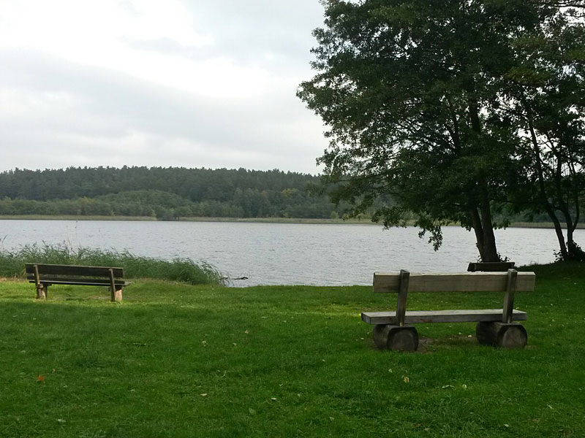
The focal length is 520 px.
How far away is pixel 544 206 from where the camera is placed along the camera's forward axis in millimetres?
18203

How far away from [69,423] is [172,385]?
3.62 ft

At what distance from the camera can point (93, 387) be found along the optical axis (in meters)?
4.96

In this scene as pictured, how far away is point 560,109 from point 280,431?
13.4m

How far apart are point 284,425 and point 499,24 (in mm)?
15340

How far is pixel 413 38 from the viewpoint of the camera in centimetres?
1584

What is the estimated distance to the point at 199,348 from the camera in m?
6.46

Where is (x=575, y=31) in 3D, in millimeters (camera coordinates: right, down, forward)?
(7604, -5053, 13891)

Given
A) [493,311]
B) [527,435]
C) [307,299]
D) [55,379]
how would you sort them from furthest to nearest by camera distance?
1. [307,299]
2. [493,311]
3. [55,379]
4. [527,435]

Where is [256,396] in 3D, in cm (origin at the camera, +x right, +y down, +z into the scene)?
(-33, 161, 471)

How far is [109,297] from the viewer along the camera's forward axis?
12.2 meters

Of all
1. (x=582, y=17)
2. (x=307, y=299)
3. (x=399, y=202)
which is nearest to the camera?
(x=307, y=299)

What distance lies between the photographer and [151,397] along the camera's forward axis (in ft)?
15.4

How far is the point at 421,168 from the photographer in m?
15.5

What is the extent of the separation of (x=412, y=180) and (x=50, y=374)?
1204cm

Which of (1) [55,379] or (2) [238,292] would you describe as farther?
(2) [238,292]

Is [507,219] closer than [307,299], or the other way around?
[307,299]

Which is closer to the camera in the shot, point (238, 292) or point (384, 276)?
point (384, 276)

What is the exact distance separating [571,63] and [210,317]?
12.1 meters

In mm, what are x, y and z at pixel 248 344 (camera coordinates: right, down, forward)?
(-572, 1622, 6695)

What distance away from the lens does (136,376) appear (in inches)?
210

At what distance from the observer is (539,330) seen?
7641 mm

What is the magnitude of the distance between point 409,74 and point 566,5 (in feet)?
15.8
